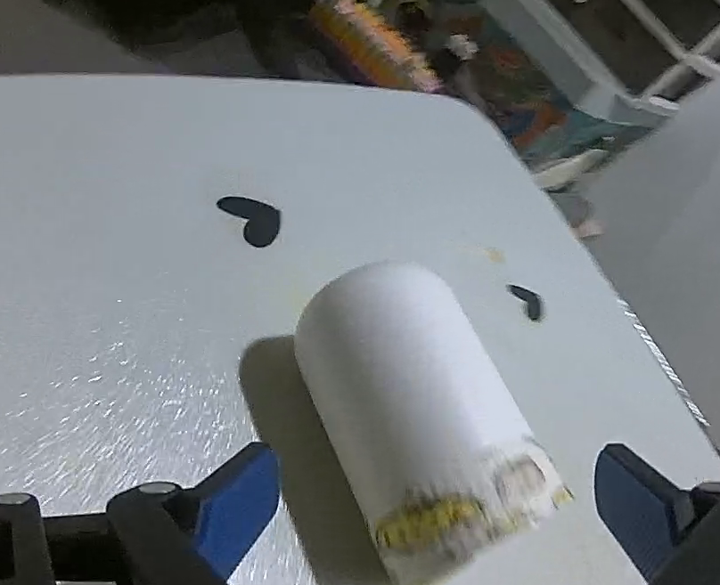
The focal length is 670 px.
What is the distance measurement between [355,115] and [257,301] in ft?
0.548

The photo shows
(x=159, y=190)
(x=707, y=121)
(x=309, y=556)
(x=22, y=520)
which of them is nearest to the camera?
(x=22, y=520)

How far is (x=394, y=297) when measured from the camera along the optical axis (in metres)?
0.221

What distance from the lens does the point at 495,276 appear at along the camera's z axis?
0.364m

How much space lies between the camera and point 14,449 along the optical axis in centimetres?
17.5

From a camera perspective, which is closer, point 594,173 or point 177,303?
point 177,303

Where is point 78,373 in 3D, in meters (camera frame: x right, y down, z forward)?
(-0.092, 0.026, 0.202)

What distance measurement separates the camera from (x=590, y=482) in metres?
0.305

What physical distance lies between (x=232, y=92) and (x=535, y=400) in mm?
222

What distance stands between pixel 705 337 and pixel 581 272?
658 millimetres

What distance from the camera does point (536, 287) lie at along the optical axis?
1.252 feet

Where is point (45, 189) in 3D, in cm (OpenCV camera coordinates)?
(-12.2, -3.9, 23.4)

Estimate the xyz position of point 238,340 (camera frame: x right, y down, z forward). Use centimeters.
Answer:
(-4.6, 1.8, 24.6)

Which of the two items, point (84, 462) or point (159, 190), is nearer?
point (84, 462)

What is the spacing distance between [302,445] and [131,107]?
0.171 m

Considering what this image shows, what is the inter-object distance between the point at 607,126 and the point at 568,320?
1.759 feet

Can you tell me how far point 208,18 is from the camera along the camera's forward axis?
65.9 centimetres

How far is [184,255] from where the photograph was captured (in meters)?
0.255

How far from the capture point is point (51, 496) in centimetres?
17.4

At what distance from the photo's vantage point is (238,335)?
248mm

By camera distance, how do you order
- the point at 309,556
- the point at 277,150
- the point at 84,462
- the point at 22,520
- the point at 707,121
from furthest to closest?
the point at 707,121 → the point at 277,150 → the point at 309,556 → the point at 84,462 → the point at 22,520

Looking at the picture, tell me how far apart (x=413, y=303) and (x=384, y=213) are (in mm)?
129

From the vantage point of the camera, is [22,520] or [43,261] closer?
[22,520]
